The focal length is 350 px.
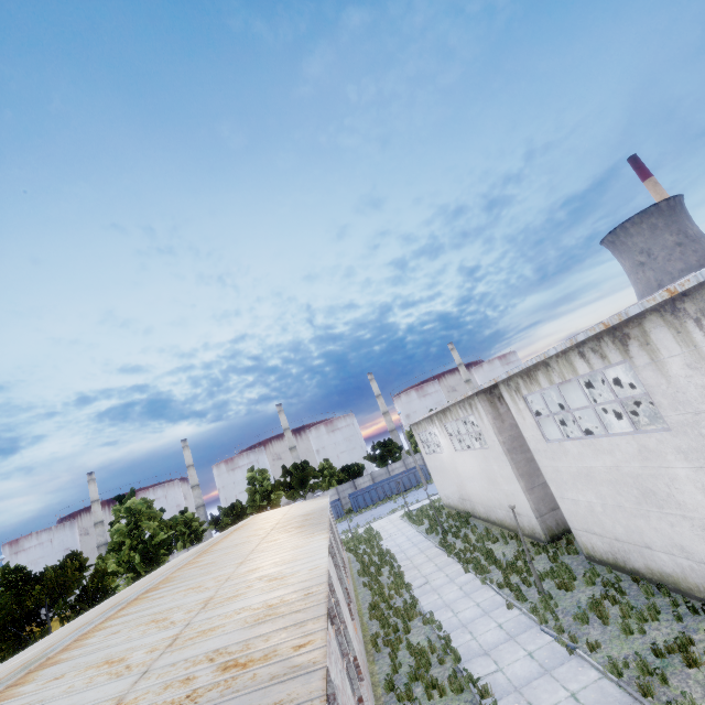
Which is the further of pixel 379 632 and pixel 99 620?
pixel 379 632

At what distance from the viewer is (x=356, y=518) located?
44.6 meters

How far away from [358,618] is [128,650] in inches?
523

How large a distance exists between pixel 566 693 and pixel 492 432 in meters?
10.8

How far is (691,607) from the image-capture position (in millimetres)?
9758

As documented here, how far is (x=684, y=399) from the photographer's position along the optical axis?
858 centimetres

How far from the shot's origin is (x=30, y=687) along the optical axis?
6.32 metres

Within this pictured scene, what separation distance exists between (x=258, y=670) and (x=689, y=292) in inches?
424

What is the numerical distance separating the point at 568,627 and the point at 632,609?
6.39 feet

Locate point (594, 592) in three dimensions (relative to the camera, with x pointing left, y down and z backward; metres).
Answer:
(-8.47, 8.39, -12.34)

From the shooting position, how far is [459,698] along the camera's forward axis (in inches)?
396

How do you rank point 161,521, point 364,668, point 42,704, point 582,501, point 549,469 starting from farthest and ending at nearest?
1. point 161,521
2. point 549,469
3. point 582,501
4. point 364,668
5. point 42,704

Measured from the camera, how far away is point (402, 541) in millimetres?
27125

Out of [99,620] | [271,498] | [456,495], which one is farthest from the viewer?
[271,498]

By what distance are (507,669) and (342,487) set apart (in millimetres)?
47162

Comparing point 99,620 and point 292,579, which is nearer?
point 292,579

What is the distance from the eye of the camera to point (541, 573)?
46.8 feet

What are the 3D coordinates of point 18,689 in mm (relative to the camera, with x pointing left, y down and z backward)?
(6080, 6120, -6410)

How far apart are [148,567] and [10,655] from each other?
386 inches

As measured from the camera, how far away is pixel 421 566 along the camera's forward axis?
20.7 meters

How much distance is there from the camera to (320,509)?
21.4m

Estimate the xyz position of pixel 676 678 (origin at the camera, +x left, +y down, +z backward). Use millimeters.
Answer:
(-7528, 7553, -8180)

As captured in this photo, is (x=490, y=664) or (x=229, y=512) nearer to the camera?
(x=490, y=664)
